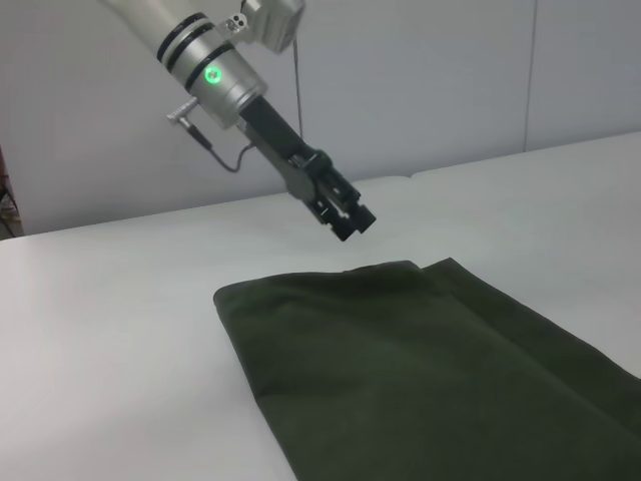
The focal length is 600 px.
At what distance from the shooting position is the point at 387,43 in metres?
0.872

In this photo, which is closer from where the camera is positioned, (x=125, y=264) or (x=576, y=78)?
(x=125, y=264)

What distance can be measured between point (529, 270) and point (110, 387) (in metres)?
0.407

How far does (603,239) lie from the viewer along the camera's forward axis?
0.672m

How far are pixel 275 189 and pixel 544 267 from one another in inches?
16.66

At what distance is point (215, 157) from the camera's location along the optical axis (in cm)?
82.3

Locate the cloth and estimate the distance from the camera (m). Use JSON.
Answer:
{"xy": [351, 341], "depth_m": 0.503}

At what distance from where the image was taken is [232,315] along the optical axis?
541 mm

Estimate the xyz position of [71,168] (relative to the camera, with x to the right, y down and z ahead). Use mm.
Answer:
(-336, -97, 809)

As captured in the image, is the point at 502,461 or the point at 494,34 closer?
the point at 502,461

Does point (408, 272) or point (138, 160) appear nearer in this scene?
point (408, 272)

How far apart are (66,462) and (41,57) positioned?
53.6 centimetres

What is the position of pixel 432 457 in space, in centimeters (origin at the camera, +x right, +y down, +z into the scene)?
(6.6, 13.5, 38.4)

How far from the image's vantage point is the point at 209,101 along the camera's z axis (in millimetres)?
502

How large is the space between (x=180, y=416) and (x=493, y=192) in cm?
55.3

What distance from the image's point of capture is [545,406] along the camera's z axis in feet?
1.389

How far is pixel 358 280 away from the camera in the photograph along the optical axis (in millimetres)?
595

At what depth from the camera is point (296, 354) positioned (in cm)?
48.7

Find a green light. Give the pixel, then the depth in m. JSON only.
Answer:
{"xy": [212, 71], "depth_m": 0.491}
